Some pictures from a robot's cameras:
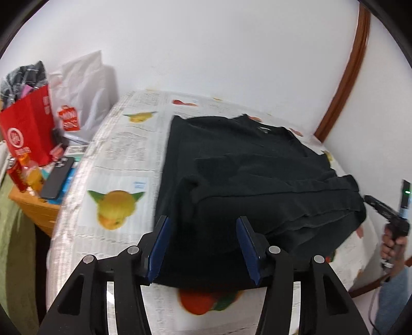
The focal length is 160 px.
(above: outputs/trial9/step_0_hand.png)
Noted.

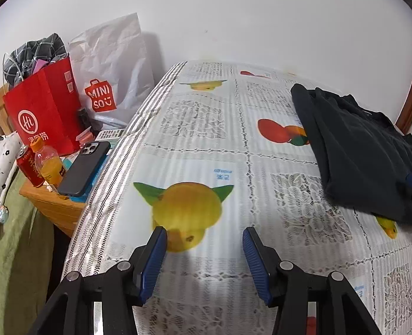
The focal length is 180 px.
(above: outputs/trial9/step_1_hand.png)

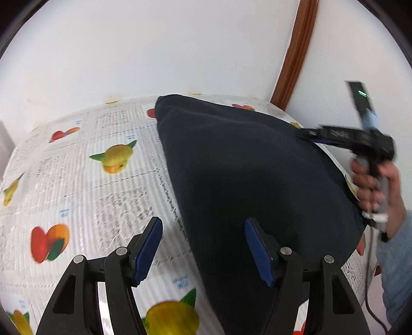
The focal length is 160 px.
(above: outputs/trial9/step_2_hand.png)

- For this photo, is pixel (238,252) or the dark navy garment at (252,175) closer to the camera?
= pixel (238,252)
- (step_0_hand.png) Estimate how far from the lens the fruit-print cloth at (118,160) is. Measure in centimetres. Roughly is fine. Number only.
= 25
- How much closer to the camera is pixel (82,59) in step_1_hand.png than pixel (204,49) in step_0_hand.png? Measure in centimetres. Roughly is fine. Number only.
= 9
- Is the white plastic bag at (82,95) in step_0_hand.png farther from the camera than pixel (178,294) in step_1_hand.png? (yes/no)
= Yes
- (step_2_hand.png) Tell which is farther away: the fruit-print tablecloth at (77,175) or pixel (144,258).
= fruit-print tablecloth at (77,175)
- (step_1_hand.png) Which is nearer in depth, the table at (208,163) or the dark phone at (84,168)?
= table
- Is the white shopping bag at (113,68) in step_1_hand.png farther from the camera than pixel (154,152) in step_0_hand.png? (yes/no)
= Yes
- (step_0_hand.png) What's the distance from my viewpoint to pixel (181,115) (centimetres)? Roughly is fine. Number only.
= 40
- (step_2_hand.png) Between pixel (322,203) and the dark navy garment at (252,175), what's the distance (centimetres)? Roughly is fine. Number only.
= 11
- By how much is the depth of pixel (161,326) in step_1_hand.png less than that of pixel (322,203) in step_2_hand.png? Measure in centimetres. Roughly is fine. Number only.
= 8
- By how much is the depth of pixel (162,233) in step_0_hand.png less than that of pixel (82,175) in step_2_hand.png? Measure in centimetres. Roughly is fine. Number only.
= 10
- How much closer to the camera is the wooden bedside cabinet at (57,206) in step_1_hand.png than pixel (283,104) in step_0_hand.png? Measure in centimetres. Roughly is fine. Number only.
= 26
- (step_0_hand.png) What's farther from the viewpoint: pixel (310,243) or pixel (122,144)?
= pixel (122,144)
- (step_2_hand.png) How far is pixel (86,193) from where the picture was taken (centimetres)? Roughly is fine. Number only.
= 17
